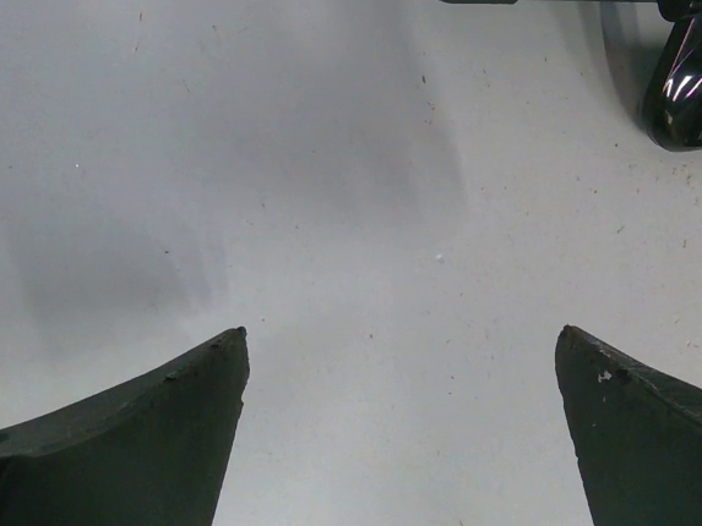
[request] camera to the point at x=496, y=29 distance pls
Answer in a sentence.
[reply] Its depth is about 19.3 centimeters.
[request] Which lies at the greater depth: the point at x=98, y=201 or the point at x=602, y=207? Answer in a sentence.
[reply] The farther one is the point at x=602, y=207.
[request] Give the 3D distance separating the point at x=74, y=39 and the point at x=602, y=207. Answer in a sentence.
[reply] It's about 19.0 centimeters.
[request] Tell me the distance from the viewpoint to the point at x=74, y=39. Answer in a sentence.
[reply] The depth is 15.9 centimeters.
